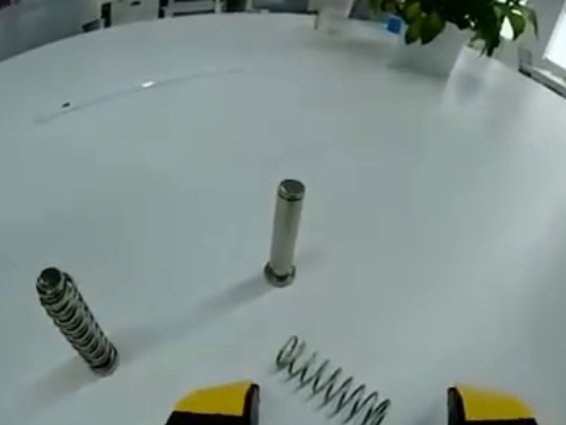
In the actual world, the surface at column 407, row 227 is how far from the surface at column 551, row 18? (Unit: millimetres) Approximately 5652 mm
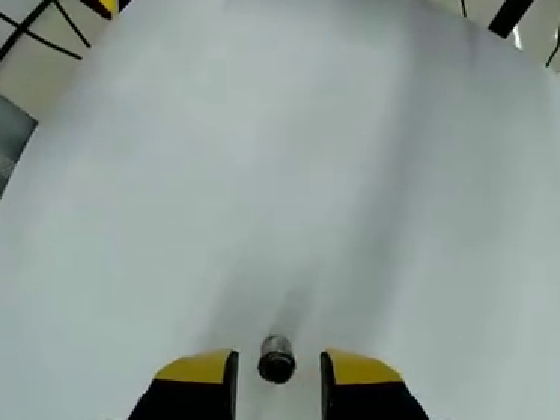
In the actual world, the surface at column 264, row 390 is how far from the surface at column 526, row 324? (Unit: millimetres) Approximately 197 mm
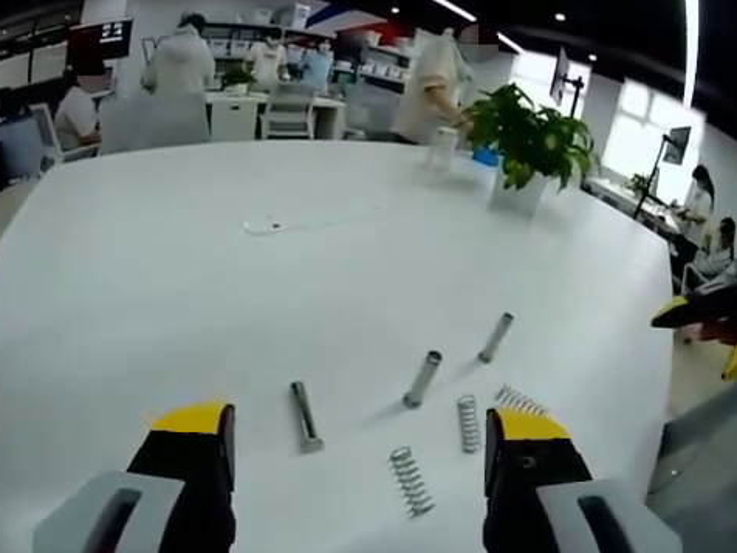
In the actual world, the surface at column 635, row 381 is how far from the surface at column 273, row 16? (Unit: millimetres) Approximately 6042 mm
